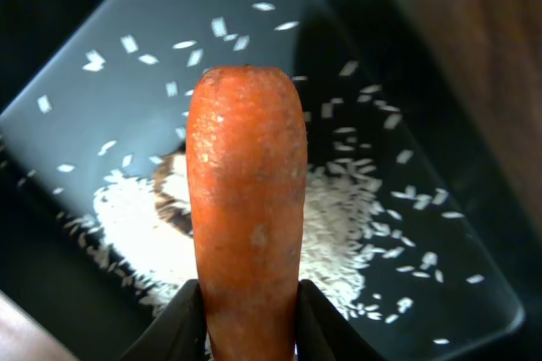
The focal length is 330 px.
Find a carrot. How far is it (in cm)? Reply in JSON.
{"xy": [246, 126], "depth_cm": 6.4}
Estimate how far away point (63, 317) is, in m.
0.151
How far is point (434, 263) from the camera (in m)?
0.160
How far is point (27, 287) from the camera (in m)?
0.145
